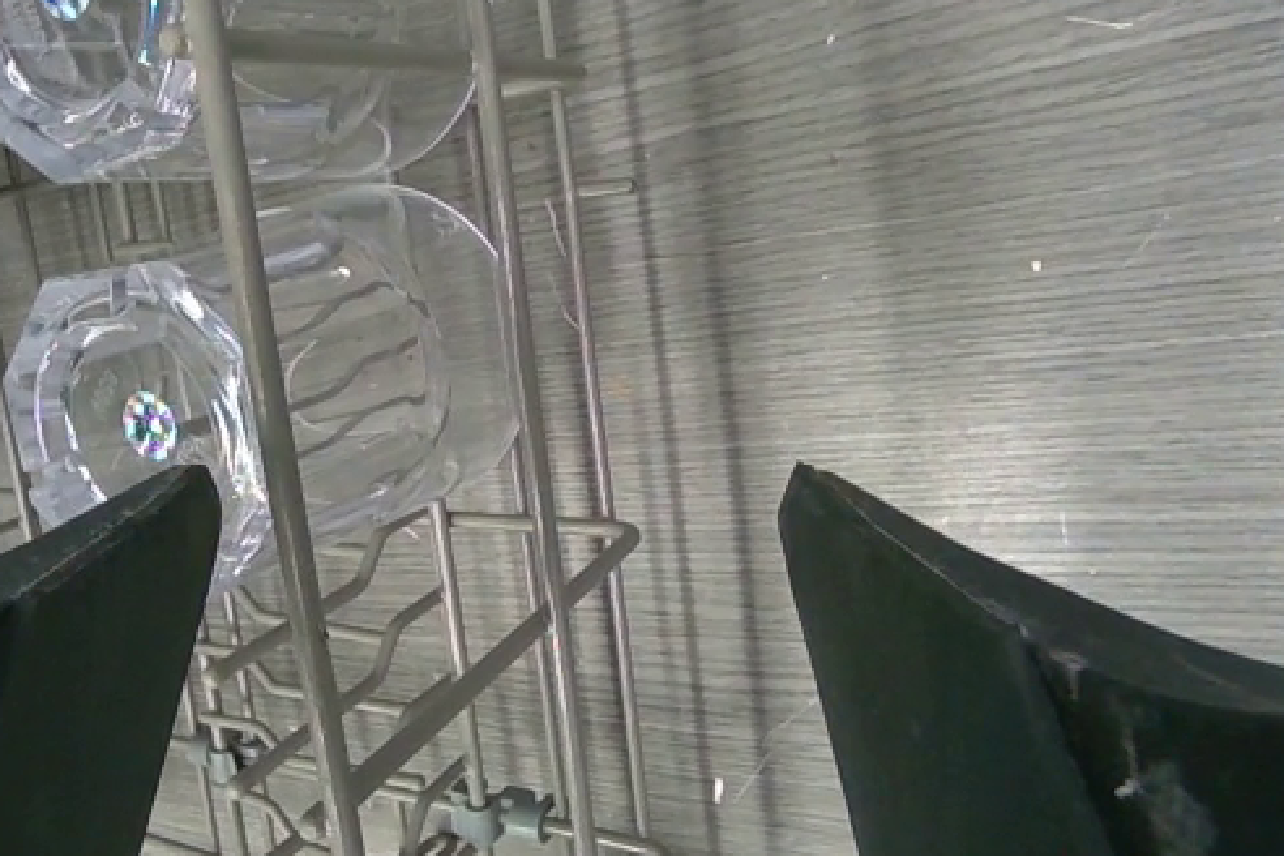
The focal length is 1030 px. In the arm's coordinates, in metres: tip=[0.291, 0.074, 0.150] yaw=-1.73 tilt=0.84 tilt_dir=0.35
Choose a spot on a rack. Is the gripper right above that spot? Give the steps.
Rack: pixel (353, 807)
Where the gripper would land: (757, 360)
Gap right in the image ≈ -0.010 m
Gap up in the image ≈ -0.042 m
Image right, in the arm's axes = (cos(yaw), sin(yaw)) = (cos(-1.73), sin(-1.73)) = (-0.159, -0.987)
Image up, in the arm's axes = (-sin(yaw), cos(yaw)) = (0.987, -0.159)
Move = gap right * image right + gap up * image up = -0.010 * (-0.159, -0.987) + (-0.042) * (0.987, -0.159) = (-0.040, 0.017) m
Goal = tip + move = (0.291, 0.074) + (-0.040, 0.017) = (0.251, 0.091) m
Length of the move = sqrt((-0.040)^2 + 0.017^2) = 0.043 m
Lined up (within 0.02 m)? 0.043 >= 0.02, so no
